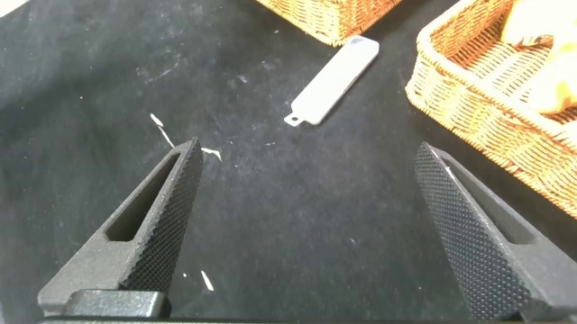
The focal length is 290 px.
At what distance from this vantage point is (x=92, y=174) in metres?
0.345

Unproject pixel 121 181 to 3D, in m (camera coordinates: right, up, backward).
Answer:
(-0.189, -0.019, -0.332)

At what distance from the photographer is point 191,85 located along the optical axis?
14.99 inches

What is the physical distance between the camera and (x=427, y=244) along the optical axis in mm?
240

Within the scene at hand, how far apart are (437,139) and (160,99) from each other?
0.331 metres

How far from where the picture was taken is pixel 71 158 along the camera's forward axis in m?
0.361

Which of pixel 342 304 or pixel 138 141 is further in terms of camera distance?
pixel 138 141

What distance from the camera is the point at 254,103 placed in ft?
1.133

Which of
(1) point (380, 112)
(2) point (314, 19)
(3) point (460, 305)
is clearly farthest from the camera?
(2) point (314, 19)

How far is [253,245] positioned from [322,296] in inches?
2.95

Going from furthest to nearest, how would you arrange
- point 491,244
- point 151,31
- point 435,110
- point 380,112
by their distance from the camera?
point 151,31
point 380,112
point 435,110
point 491,244

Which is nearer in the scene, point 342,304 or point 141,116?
point 342,304

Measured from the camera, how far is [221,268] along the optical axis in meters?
0.266

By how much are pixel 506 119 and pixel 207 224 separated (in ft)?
0.887

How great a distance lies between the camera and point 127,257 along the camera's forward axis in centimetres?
7.3

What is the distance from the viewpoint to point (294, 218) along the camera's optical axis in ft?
0.899

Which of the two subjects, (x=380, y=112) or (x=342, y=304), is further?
(x=380, y=112)

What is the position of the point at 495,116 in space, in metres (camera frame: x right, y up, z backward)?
(0.165, 0.038, -0.229)

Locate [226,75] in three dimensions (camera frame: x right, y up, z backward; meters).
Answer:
(-0.077, 0.116, -0.376)

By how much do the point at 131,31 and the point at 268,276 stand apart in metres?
0.439

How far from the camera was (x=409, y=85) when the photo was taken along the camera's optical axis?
30.8 centimetres

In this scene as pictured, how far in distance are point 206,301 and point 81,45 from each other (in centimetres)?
46.3

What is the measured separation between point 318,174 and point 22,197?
35.6 cm
